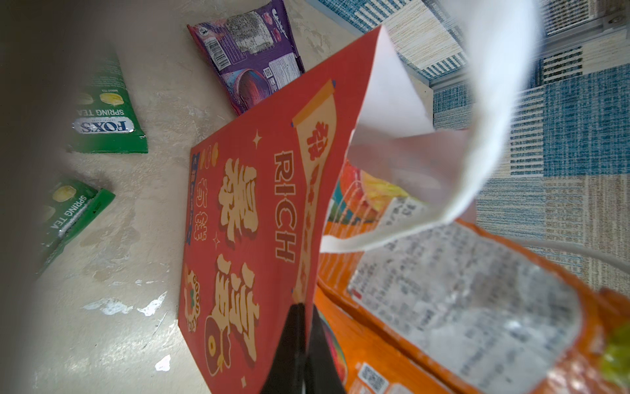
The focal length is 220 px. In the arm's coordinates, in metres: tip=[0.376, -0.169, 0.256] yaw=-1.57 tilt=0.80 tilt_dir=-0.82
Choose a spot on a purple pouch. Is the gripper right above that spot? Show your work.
Purple pouch: pixel (246, 44)
Where the gripper would land: (272, 298)
Error right in the picture ≈ 0.060 m (measured parallel to the ground, though from here the point appears left of the landing spot)
Error up in the picture ≈ 0.250 m
Picture right, in the arm's axes = (cos(yaw), sin(yaw)) = (cos(-1.57), sin(-1.57)) = (0.001, -1.000)
Picture up, in the arm's axes = (-sin(yaw), cos(yaw)) = (1.000, 0.001)
Move = error right × picture right + error up × picture up = 0.060 × (0.001, -1.000) + 0.250 × (1.000, 0.001) = (0.250, -0.060) m
Target = tip + move = (0.376, -0.169) + (0.250, -0.060) = (0.626, -0.229) m
Distance to move = √(0.250² + (-0.060)²) = 0.257 m
Lined up (within 0.02 m)? 0.257 ≥ 0.02, so no
